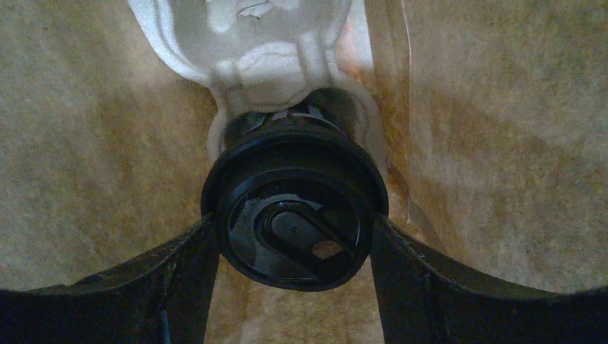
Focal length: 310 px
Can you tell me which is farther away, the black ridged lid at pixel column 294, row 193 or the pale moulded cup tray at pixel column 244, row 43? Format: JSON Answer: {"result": "pale moulded cup tray"}
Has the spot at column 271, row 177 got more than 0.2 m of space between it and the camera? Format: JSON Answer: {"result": false}
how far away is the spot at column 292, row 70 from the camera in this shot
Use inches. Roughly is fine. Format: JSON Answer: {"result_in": 8}
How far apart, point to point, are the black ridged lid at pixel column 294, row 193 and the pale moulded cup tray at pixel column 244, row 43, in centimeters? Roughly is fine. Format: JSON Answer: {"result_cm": 12}
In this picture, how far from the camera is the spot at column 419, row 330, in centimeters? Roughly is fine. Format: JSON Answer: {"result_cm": 8}
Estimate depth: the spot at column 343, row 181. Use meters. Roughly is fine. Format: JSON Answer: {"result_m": 0.12}
